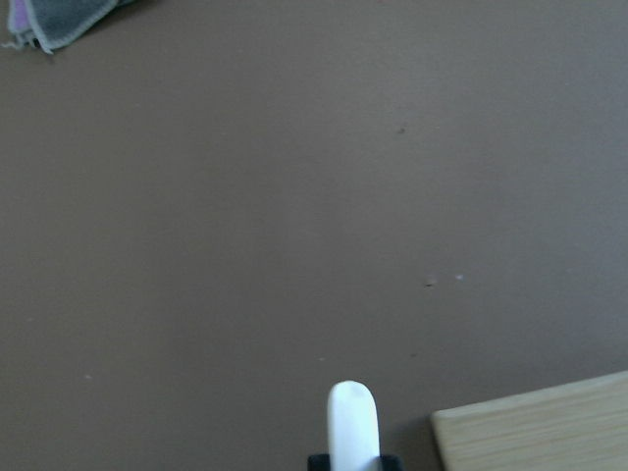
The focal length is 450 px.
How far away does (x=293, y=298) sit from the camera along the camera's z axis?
0.852 ft

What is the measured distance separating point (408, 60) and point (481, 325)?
6.68 inches

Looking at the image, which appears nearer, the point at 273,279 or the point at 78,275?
the point at 273,279

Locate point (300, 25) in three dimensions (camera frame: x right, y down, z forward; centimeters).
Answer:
(-1.0, -14.4, 31.3)

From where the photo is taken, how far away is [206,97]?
12.19 inches

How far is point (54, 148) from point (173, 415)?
0.204 metres

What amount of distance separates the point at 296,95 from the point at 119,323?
7.13 inches

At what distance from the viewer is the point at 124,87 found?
1.063 feet

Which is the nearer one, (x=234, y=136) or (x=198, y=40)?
(x=234, y=136)

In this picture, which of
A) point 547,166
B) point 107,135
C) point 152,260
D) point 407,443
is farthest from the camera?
point 107,135

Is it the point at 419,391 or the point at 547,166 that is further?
the point at 547,166

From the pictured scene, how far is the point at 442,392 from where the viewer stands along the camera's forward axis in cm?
23.1

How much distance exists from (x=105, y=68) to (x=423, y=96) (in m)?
0.230

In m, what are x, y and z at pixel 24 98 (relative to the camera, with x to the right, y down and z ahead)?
(-0.218, -0.101, 0.338)

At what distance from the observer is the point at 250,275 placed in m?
0.268

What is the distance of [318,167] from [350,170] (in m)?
0.020

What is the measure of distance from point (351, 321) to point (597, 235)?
138 mm

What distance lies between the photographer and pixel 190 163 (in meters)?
0.297

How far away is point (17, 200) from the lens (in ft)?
1.027

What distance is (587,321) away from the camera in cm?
22.9

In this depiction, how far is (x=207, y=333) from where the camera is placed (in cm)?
26.3

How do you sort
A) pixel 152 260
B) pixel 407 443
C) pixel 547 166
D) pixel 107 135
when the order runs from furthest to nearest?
pixel 107 135, pixel 152 260, pixel 547 166, pixel 407 443

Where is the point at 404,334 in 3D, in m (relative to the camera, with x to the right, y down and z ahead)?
(0.048, 0.054, 0.243)
